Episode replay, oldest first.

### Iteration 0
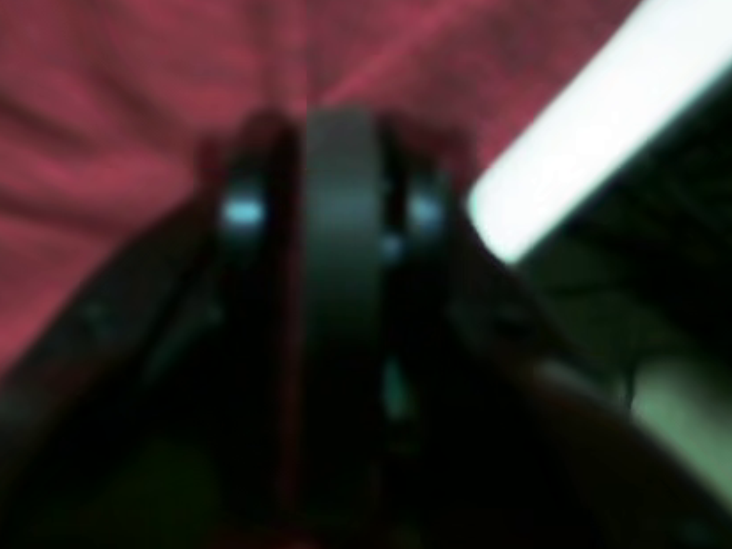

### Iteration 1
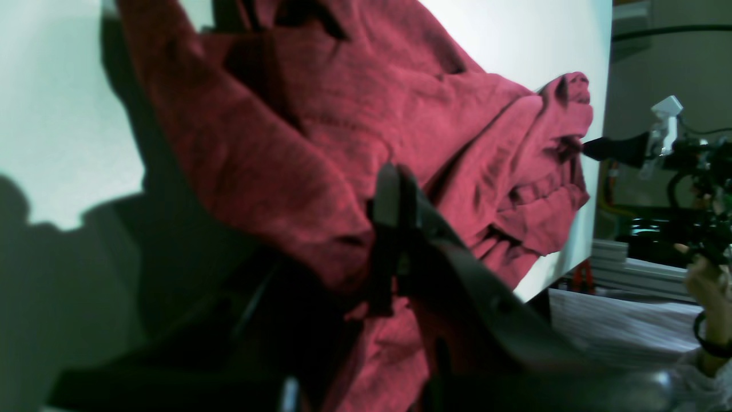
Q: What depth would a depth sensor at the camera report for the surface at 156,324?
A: 4 in.
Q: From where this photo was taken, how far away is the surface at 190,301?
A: 4 in.
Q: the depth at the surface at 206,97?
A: 3 in.
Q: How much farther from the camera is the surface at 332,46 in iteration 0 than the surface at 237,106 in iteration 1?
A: 2 in.
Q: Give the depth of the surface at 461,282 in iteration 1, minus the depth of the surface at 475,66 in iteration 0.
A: -2 in.
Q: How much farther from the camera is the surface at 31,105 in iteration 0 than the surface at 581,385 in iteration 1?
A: 4 in.
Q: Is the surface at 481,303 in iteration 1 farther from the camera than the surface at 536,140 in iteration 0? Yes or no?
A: No.
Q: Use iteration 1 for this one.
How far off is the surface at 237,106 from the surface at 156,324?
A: 3 in.
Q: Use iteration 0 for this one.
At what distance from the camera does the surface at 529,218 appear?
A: 5 in.
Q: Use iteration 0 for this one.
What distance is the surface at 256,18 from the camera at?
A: 5 in.
